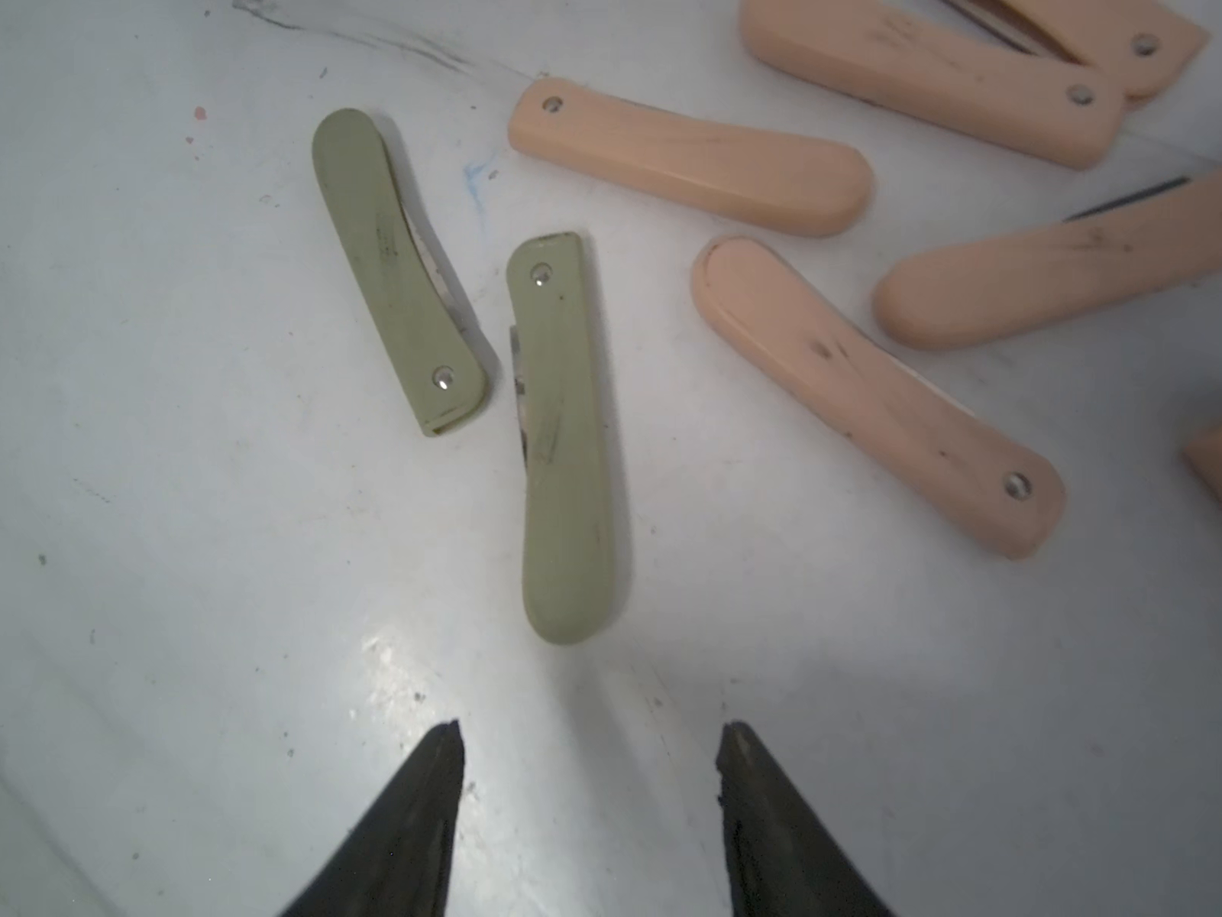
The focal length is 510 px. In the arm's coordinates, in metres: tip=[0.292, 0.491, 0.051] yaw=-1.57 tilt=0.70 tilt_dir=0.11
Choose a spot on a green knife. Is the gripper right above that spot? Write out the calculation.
Green knife: at (406, 294)
Spot straight below the gripper: (603, 713)
Offset right in the image ≈ -0.054 m
Offset up in the image ≈ 0.100 m
Image right, in the arm's axes = (cos(yaw), sin(yaw)) = (cos(-1.57), sin(-1.57)) = (0.001, -1.000)
Image up, in the arm's axes = (-sin(yaw), cos(yaw)) = (1.000, 0.001)
Move = offset right × image right + offset up × image up = -0.054 × (0.001, -1.000) + 0.100 × (1.000, 0.001) = (0.100, 0.054) m
New position = tip + move = (0.292, 0.491) + (0.100, 0.054) = (0.392, 0.545) m
Distance to move = √(0.100² + 0.054²) = 0.114 m
Lined up (within 0.02 m)? 0.114 ≥ 0.02, so no
